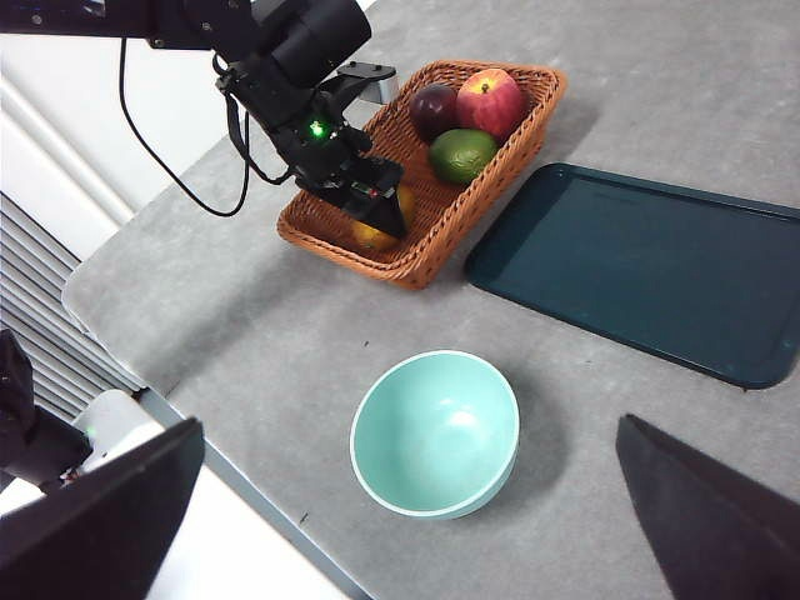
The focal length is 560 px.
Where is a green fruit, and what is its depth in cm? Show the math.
Location: (463, 153)
Opposite edges: (437, 176), (482, 131)
Size in the image = √((482 - 437)² + (176 - 131)²) = 64 px
True size ≈ 6.1 cm
Depth = focal length · true size / size in the image = 560 · 6.1 / 64 = 53.4 cm
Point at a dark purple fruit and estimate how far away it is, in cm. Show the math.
Location: (434, 111)
Opposite edges: (413, 121), (455, 100)
Size in the image = √((455 - 413)² + (121 - 100)²) = 47 px
True size ≈ 5.2 cm
Depth = focal length · true size / size in the image = 560 · 5.2 / 47 = 62.0 cm
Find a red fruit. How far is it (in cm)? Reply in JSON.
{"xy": [490, 99], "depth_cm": 55.1}
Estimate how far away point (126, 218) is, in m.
1.455
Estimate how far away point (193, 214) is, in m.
0.760
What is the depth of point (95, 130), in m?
1.321
